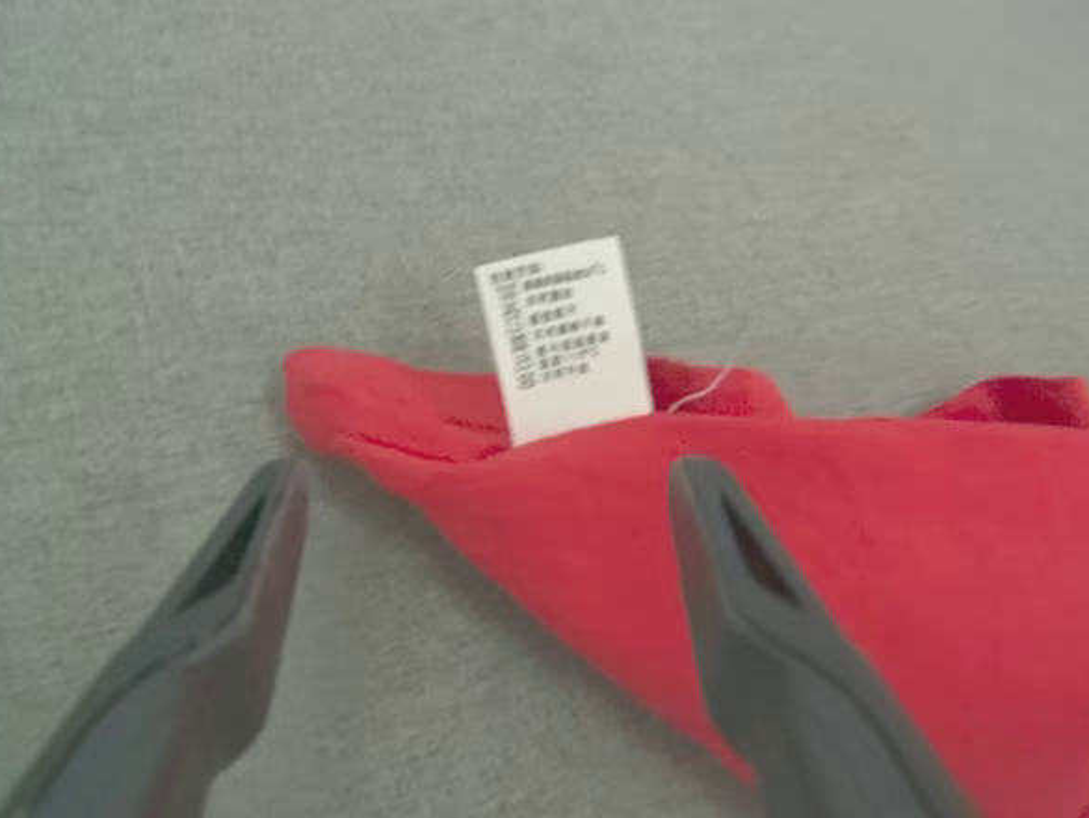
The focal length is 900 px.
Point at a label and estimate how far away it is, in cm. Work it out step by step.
Position in the image: (562, 320)
Endpoints: (545, 252), (584, 426)
Span in pixels = √((584 - 545)² + (426 - 252)²) = 178 px
Actual span ≈ 2.9 cm
Depth = focal length × actual span / span in pixels = 900 × 2.9 / 178 = 14.7 cm
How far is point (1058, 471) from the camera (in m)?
0.150
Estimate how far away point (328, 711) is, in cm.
15.3
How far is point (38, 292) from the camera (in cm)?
16.3
